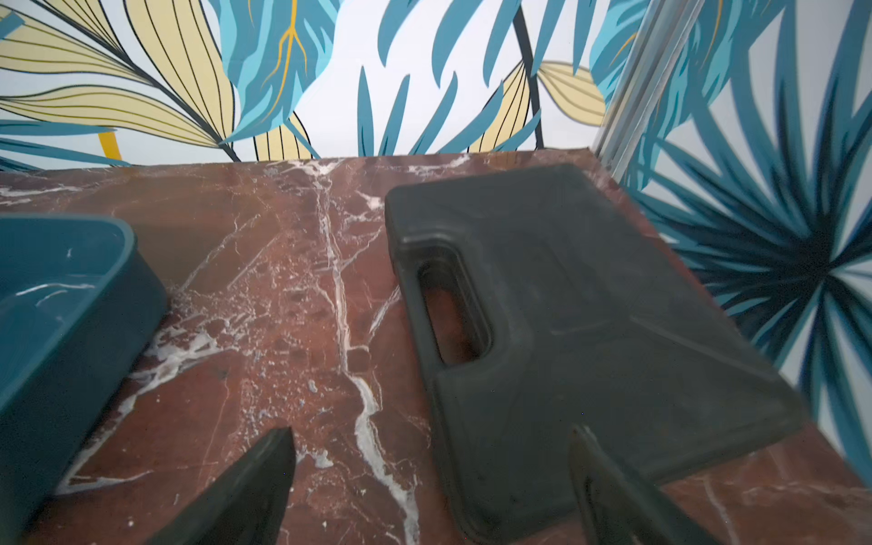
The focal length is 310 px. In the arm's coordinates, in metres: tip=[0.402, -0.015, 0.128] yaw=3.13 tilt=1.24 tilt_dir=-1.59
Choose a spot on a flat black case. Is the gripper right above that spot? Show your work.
Flat black case: at (589, 307)
Where the gripper would land: (426, 511)
Gap right in the image ≈ 0.097 m
Gap up in the image ≈ 0.084 m
Image right, in the arm's axes = (cos(yaw), sin(yaw)) = (cos(3.13), sin(3.13)) = (-1.000, 0.012)
Image up, in the arm's axes = (-sin(yaw), cos(yaw)) = (-0.012, -1.000)
Move = gap right × image right + gap up × image up = 0.097 × (-1.000, 0.012) + 0.084 × (-0.012, -1.000) = (-0.098, -0.083) m
Target = tip + move = (0.402, -0.015) + (-0.098, -0.083) = (0.304, -0.098) m
Distance to move = √((-0.098)² + (-0.083)²) = 0.128 m
Lined up (within 0.02 m)? 0.128 ≥ 0.02, so no
